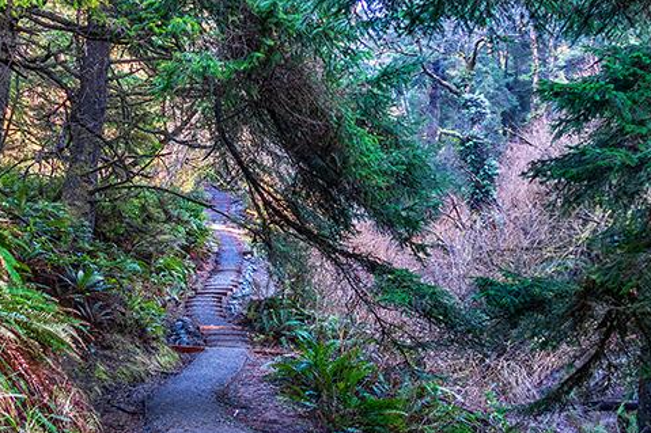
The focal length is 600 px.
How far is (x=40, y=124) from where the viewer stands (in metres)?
10.7

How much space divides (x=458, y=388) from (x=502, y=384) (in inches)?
29.3

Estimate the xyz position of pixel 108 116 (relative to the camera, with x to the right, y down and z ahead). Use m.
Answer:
(-3.74, -1.72, 9.79)

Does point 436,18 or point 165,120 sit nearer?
point 436,18

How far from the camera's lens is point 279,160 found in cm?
626

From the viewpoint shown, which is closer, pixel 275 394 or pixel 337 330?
pixel 275 394

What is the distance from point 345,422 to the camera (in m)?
7.67

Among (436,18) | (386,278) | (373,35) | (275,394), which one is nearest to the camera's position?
(436,18)

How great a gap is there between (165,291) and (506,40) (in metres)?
9.45

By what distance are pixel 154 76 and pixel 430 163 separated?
3.11 meters

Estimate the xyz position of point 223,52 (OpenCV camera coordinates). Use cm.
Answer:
(-95, -150, 533)

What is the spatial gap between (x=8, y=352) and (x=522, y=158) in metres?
16.8

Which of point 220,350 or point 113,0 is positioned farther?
point 220,350

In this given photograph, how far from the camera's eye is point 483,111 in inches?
897

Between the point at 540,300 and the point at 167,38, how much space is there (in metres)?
3.90

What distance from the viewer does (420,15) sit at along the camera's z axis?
3.57 meters

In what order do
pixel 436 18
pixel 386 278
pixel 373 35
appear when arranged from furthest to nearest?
pixel 386 278
pixel 373 35
pixel 436 18

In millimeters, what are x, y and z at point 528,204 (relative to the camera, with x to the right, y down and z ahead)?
(4710, -326, 15141)

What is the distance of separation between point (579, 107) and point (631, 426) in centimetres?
477

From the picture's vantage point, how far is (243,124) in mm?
5995

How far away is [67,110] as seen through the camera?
27.2 ft

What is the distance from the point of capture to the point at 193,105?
20.3 feet

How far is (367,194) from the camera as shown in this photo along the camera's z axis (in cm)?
619
